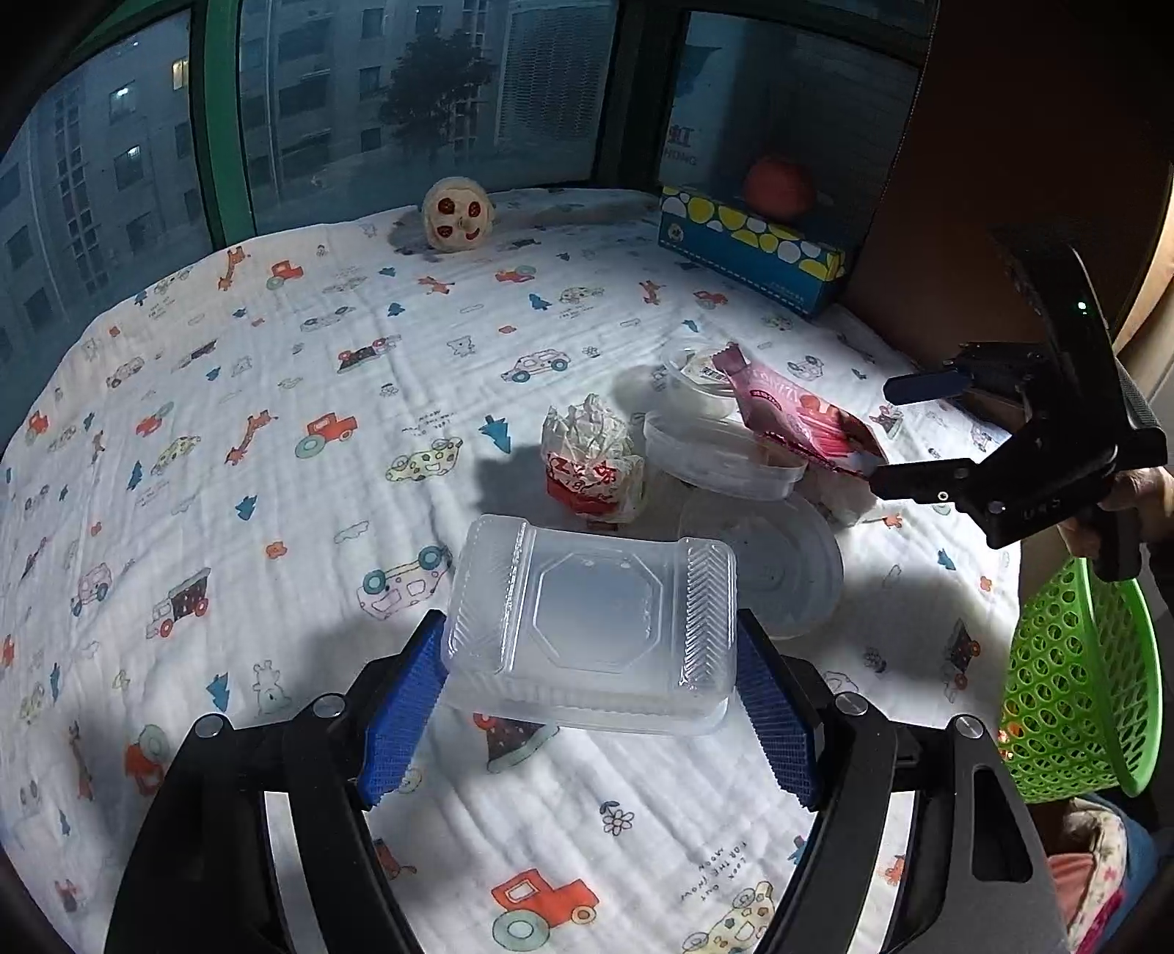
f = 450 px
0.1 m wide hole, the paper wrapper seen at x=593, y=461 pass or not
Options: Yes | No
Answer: Yes
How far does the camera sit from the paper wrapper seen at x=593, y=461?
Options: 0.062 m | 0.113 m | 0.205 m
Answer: 0.205 m
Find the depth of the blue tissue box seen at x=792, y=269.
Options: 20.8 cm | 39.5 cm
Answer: 39.5 cm
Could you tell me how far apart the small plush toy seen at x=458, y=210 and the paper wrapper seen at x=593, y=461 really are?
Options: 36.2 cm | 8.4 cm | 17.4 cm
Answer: 36.2 cm
